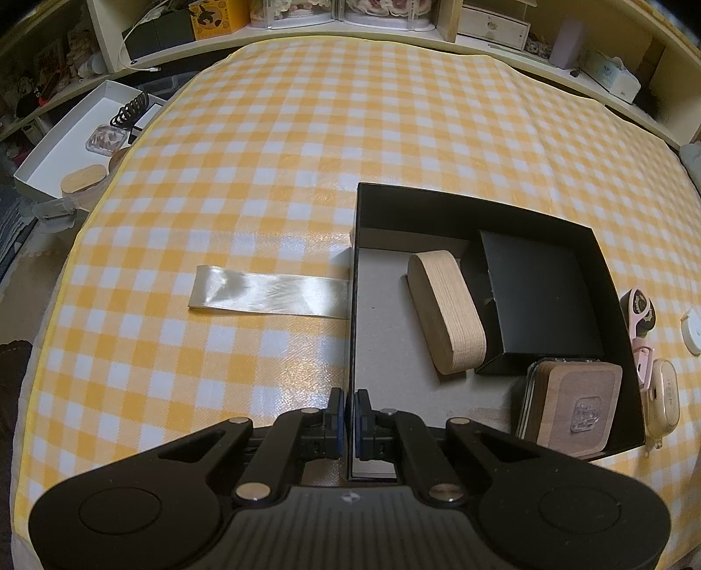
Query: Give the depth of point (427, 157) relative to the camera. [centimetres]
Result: 30.1
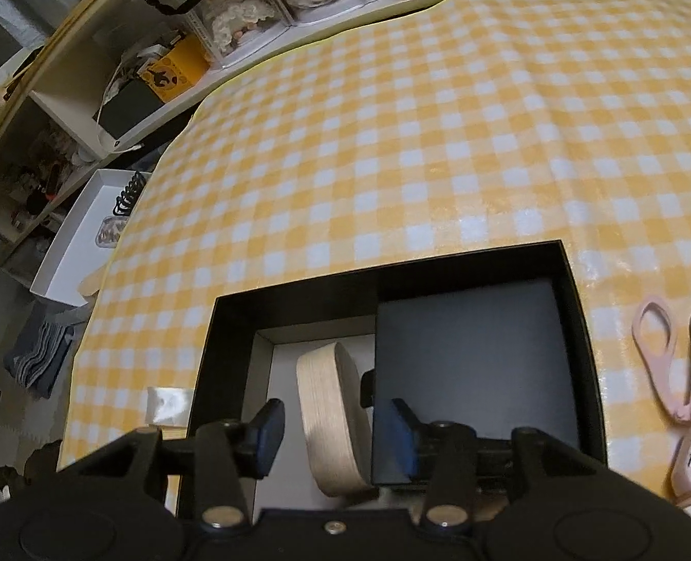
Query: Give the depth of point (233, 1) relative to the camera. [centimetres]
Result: 50.8
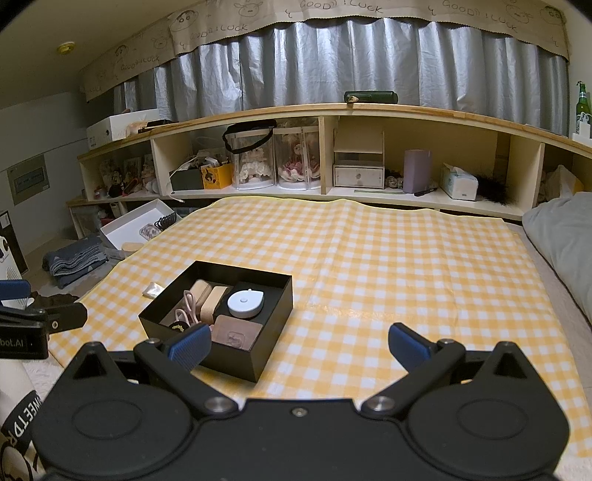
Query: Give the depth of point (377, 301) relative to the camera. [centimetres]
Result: 48.6
